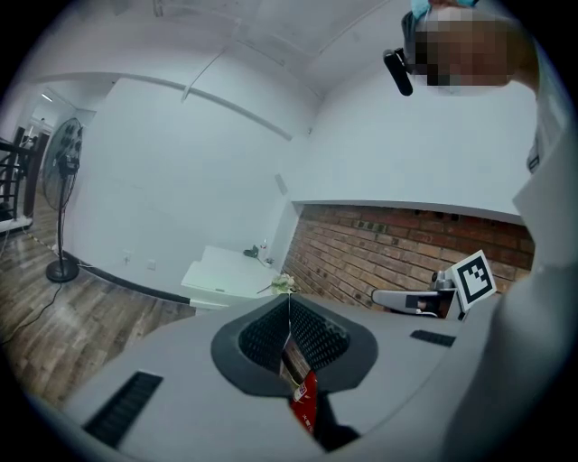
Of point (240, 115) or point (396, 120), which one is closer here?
point (396, 120)

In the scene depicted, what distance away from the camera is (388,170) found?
2.019ft

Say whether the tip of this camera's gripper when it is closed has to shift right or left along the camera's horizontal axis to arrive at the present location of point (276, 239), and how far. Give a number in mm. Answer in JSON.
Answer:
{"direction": "left", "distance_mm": 137}

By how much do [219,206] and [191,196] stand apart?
27.6 centimetres

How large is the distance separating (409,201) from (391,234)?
0.222 m

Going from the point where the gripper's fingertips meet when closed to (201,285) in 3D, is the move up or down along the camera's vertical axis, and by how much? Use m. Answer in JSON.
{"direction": "down", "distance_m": 0.179}

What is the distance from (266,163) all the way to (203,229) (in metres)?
0.952

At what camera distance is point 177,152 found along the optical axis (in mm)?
961

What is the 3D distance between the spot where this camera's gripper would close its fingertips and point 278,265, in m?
1.411

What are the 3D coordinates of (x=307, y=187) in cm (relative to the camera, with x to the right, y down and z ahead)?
(17.5, -40.9, 125.2)

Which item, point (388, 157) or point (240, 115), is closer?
point (388, 157)

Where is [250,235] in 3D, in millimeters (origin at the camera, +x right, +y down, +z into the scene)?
(-411, 52, 1425)

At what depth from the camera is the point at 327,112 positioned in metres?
1.346

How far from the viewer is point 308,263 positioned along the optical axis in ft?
3.787

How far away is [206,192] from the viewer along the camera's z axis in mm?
1160

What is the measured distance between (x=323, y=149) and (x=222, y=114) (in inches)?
43.79

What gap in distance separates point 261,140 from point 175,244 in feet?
4.584

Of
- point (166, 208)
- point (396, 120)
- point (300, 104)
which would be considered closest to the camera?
point (396, 120)

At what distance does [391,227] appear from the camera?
2.193ft

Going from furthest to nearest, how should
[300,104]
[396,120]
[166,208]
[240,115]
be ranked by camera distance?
[300,104] → [240,115] → [166,208] → [396,120]

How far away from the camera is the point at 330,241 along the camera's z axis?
3.362ft

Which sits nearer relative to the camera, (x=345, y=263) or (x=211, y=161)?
(x=345, y=263)

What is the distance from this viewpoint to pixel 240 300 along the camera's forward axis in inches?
21.88

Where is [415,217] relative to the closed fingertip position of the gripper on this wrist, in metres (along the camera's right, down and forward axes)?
(0.657, -0.118, 0.452)

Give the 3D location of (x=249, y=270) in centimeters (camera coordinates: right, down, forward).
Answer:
(-29.5, 30.2, 98.0)

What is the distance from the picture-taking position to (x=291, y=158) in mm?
1502

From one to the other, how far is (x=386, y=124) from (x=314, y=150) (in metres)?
0.791
